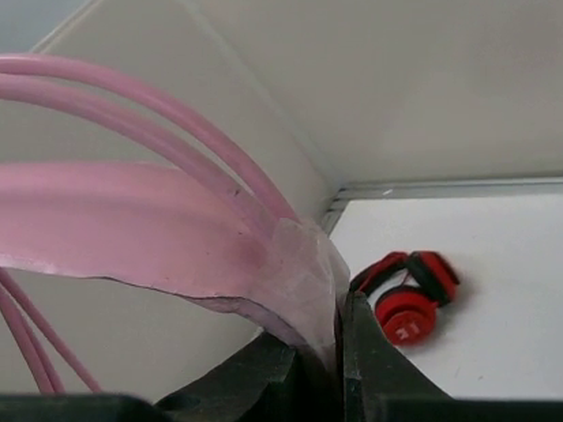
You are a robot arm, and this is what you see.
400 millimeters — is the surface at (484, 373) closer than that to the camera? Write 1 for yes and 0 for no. 0
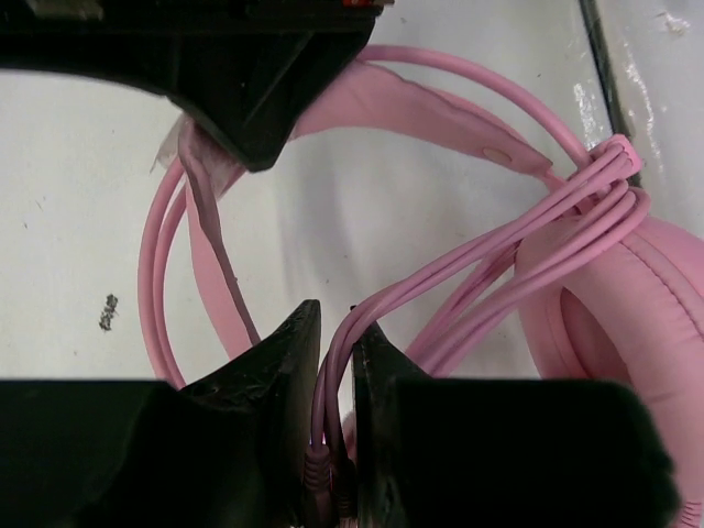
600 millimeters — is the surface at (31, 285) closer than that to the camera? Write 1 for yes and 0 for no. 1
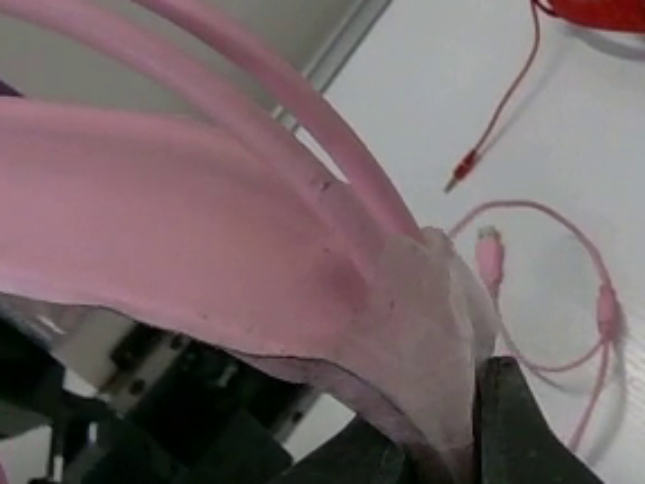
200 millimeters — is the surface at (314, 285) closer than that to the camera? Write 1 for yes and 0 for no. 1
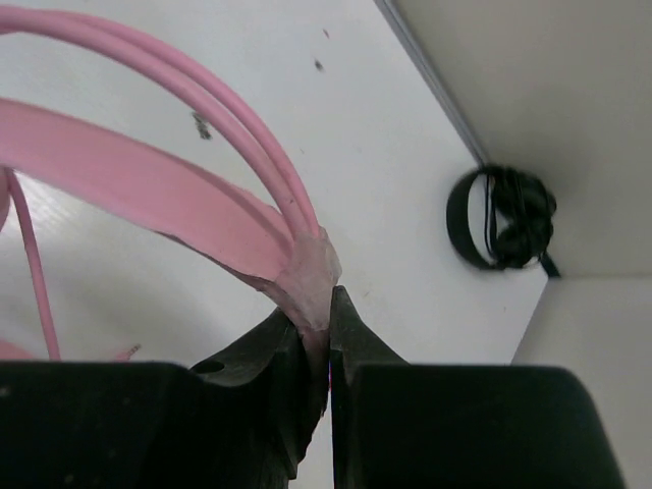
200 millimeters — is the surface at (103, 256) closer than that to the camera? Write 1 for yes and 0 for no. 0
